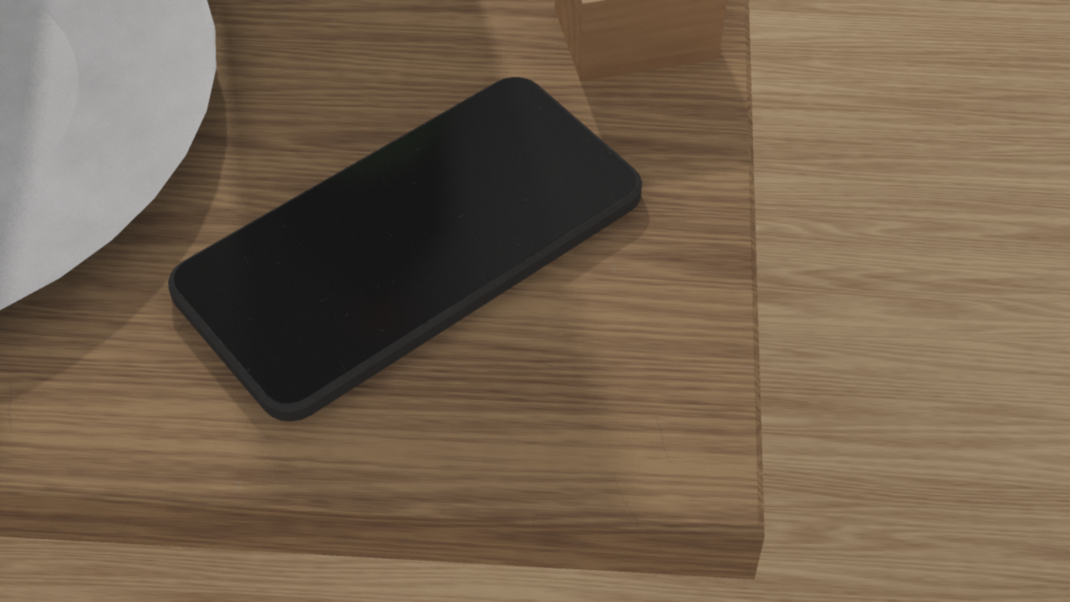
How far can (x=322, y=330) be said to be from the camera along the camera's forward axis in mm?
470

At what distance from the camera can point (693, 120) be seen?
1.753ft

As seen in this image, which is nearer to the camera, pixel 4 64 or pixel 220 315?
pixel 220 315

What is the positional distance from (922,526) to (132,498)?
2.856 feet

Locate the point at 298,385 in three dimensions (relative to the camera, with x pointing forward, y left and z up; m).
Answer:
(0.458, 0.069, -0.025)

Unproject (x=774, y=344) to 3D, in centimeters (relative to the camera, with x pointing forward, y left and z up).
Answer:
(130.8, -20.0, -3.7)

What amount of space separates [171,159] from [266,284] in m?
0.057

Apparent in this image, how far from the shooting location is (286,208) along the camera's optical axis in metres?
0.499

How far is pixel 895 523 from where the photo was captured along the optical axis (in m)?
1.205

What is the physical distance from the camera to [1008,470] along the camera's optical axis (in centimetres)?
123.4

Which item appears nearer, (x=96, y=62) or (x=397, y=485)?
(x=397, y=485)

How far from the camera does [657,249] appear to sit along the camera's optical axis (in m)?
0.500

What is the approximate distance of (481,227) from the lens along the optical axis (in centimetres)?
49.5

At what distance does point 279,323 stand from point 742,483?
0.478 ft

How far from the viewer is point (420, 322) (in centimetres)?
47.2

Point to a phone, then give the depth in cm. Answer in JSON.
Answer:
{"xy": [401, 246], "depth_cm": 49.0}

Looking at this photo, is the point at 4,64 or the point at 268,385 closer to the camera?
the point at 268,385

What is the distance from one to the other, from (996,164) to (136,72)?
105.8cm
